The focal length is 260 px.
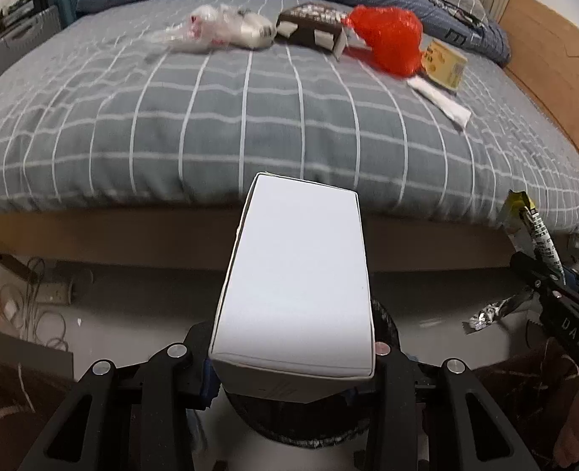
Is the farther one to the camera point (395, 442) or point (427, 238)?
point (427, 238)

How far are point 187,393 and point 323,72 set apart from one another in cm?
29.9

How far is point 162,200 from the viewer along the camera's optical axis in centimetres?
21.1

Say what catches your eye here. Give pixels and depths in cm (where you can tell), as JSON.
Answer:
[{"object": "white box", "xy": [297, 276], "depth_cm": 6.9}, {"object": "grey checked bed", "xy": [259, 120], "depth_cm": 19.7}, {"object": "black-lined trash bin", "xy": [305, 423], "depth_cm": 34.8}, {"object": "foil scrap", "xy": [495, 312]}, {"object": "power strip", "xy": [48, 297]}]

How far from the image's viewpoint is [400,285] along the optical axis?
2.366 feet

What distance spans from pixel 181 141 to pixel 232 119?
1.78 inches

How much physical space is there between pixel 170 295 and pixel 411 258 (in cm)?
56.3

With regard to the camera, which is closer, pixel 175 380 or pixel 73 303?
pixel 175 380

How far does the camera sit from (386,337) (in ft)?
1.26

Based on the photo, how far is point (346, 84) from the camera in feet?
0.77

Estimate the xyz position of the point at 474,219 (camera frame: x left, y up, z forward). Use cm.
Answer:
(-22.8, 2.1, 26.1)

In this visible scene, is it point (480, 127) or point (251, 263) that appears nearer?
point (251, 263)

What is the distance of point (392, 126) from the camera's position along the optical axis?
0.21 metres

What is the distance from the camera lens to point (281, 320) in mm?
61

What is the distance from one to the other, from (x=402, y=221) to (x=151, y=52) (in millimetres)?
383

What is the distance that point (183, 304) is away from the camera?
605 millimetres

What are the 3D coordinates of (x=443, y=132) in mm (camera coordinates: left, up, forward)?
(-165, 110, 227)

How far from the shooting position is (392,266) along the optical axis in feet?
1.40
